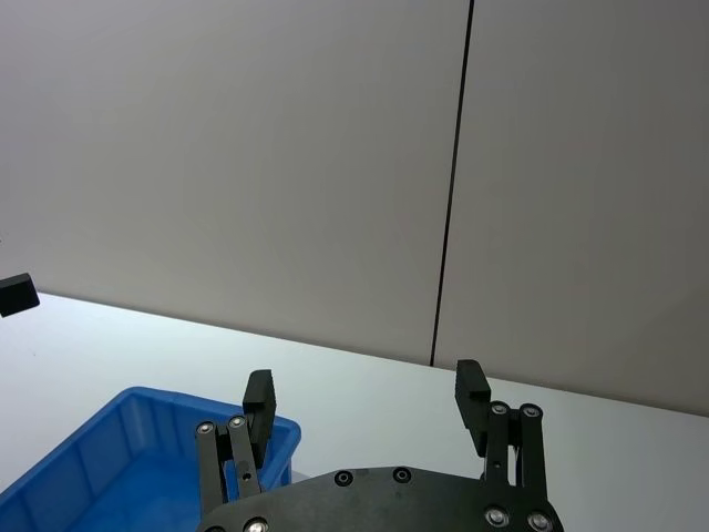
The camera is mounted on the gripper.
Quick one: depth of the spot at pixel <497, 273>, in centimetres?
Roughly 50.6 cm.

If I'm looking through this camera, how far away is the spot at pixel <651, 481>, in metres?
0.404 m.

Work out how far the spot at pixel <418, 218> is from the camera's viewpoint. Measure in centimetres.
It's about 51.1 cm away.

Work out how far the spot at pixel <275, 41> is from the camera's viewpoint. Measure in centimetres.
Maybe 48.5 cm.

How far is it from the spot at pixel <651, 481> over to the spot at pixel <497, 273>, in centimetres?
About 24.5 cm apart.

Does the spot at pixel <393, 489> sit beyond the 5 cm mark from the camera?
yep

